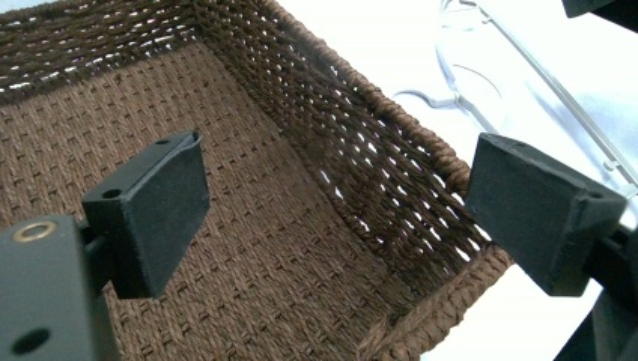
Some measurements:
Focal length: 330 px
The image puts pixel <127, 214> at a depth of 6.5 centimetres.
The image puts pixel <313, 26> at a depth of 41.6 centimetres.
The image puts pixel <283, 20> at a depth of 21.0 centimetres.
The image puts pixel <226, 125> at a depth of 30.4 centimetres.
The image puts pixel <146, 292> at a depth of 7.2 centimetres.
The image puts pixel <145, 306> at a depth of 21.0 centimetres.
